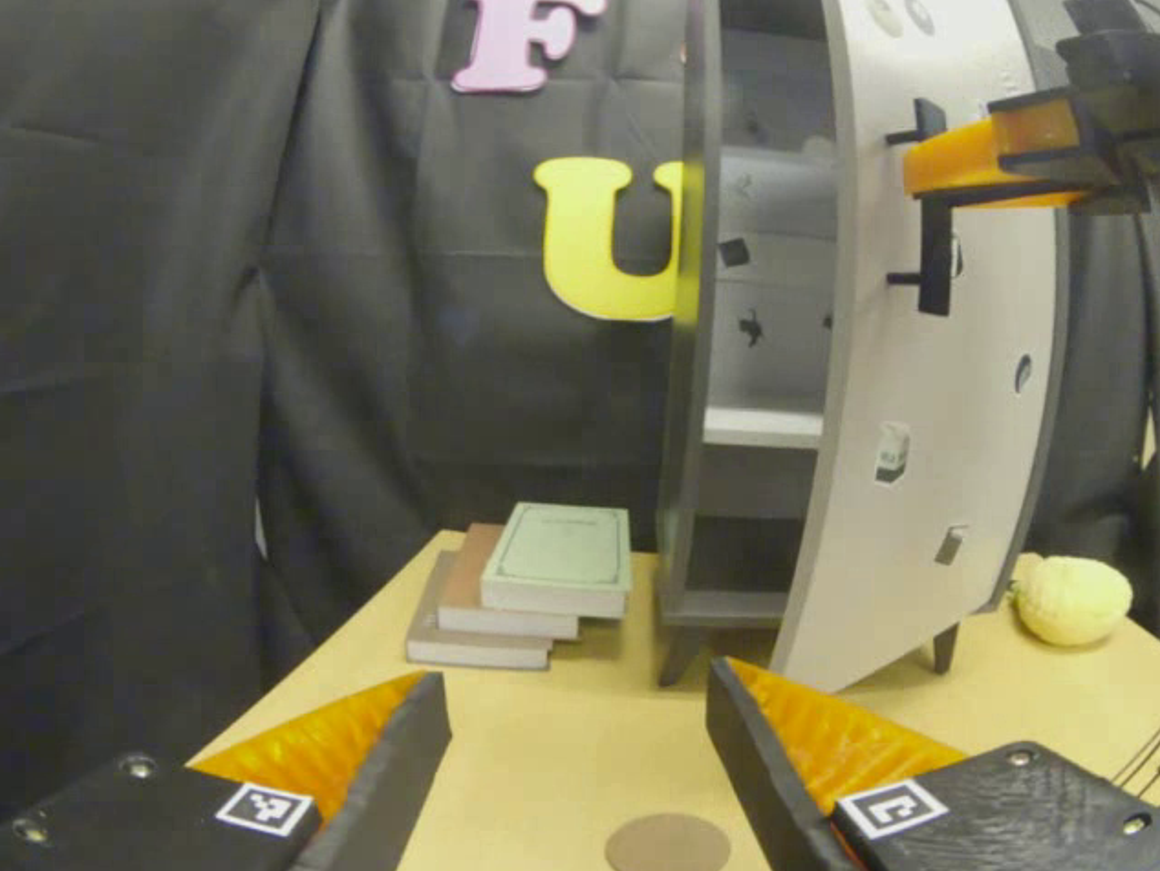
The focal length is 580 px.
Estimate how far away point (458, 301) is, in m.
0.972
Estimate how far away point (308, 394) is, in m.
0.968
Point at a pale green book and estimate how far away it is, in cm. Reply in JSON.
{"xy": [560, 553], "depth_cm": 71.9}
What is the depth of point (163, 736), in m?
0.626
